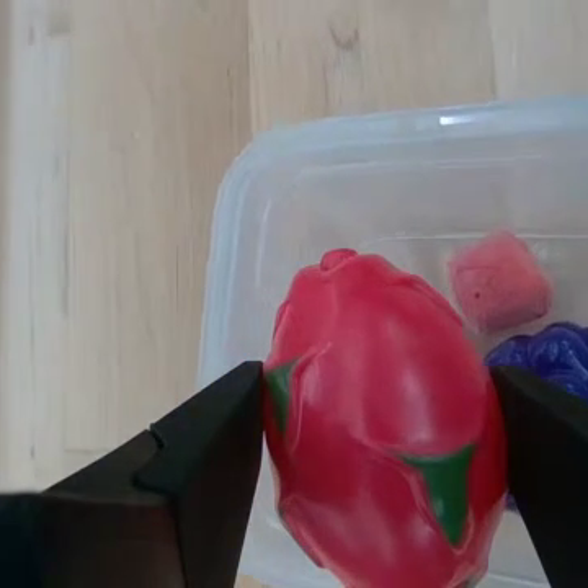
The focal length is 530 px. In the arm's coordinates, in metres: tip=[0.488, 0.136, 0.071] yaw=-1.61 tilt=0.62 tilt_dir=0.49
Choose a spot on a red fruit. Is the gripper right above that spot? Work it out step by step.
Red fruit: pixel (381, 441)
Where the gripper would land: (384, 391)
Error right in the image ~ 0.005 m
Error up in the image ~ -0.008 m
Image right, in the arm's axes = (cos(yaw), sin(yaw)) = (cos(-1.61), sin(-1.61)) = (-0.039, -0.999)
Image up, in the arm's axes = (-sin(yaw), cos(yaw)) = (0.999, -0.039)
Move = error right * image right + error up * image up = 0.005 * (-0.039, -0.999) + (-0.008) * (0.999, -0.039) = (-0.008, -0.005) m
Target = tip + move = (0.488, 0.136) + (-0.008, -0.005) = (0.480, 0.131) m
Length of the move = sqrt((-0.008)**2 + (-0.005)**2) = 0.009 m
Lined up (within 0.02 m)? 0.009 < 0.02, so yes
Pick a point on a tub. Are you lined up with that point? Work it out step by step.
Tub: pixel (301, 182)
Where the gripper would land: (384, 391)
Error right in the image ~ -0.043 m
Error up in the image ~ 0.073 m
Image right, in the arm's axes = (cos(yaw), sin(yaw)) = (cos(-1.61), sin(-1.61)) = (-0.039, -0.999)
Image up, in the arm's axes = (-sin(yaw), cos(yaw)) = (0.999, -0.039)
Move = error right * image right + error up * image up = -0.043 * (-0.039, -0.999) + 0.073 * (0.999, -0.039) = (0.075, 0.040) m
Target = tip + move = (0.488, 0.136) + (0.075, 0.040) = (0.563, 0.176) m
Length of the move = sqrt(0.075**2 + 0.040**2) = 0.085 m
Lined up (within 0.02 m)? 0.085 >= 0.02, so no
